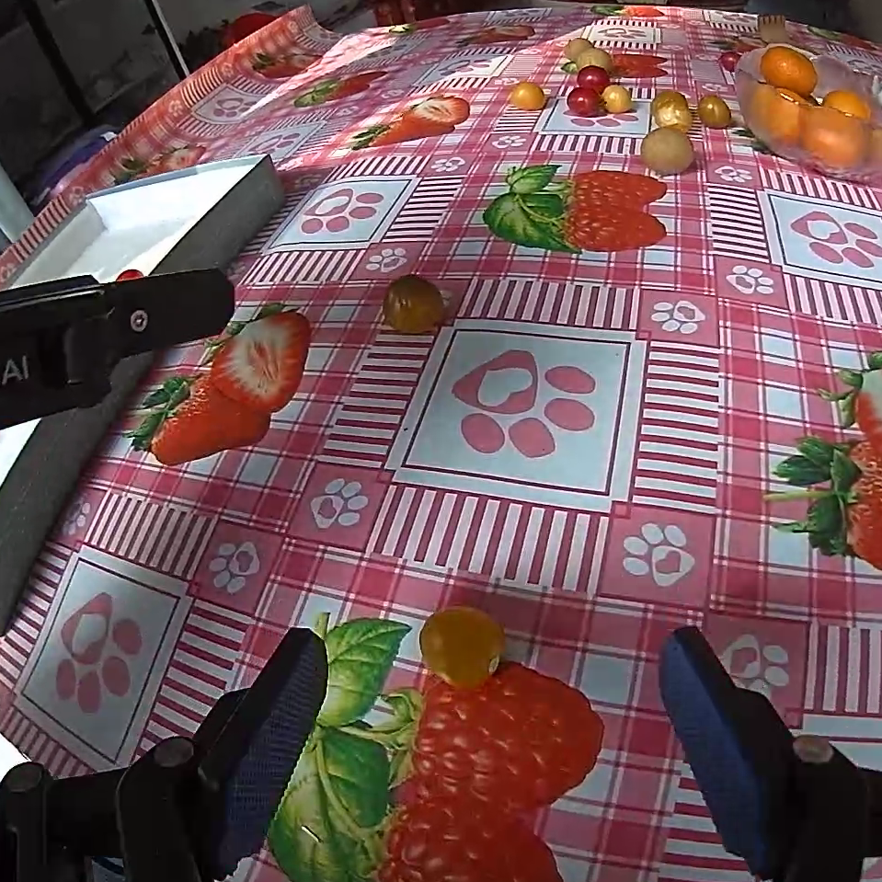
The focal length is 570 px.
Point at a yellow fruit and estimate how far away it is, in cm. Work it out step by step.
Position in the image: (462, 644)
Edges: (425, 622), (496, 666)
Apparent size = sqrt((496 - 425)^2 + (666 - 622)^2) = 84 px
True size ≈ 2.0 cm
Distance = focal length * true size / apparent size = 570 * 2.0 / 84 = 13.6 cm
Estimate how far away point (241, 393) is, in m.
0.210
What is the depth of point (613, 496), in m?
0.160
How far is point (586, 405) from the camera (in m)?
0.178
